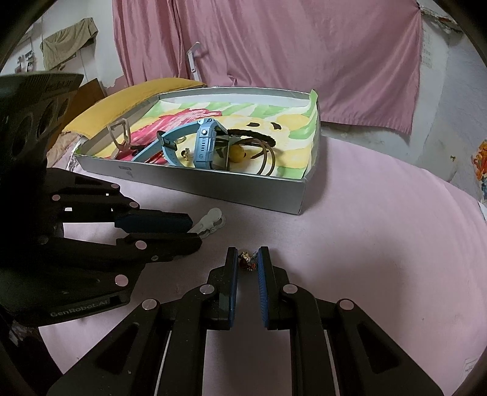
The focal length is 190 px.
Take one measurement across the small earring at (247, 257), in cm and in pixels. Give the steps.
Real size ≈ 1.3 cm
Endpoints: (247, 270), (248, 251)
Apparent size = sqrt((248 - 247)^2 + (270 - 251)^2) = 19 px
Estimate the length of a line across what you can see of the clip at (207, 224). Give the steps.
Real size ≈ 1.5 cm
Endpoints: (201, 218), (214, 231)
Apparent size = sqrt((214 - 201)^2 + (231 - 218)^2) = 18 px
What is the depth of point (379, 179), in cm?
17.1
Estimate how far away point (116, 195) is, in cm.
12.2
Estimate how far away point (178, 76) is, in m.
1.16
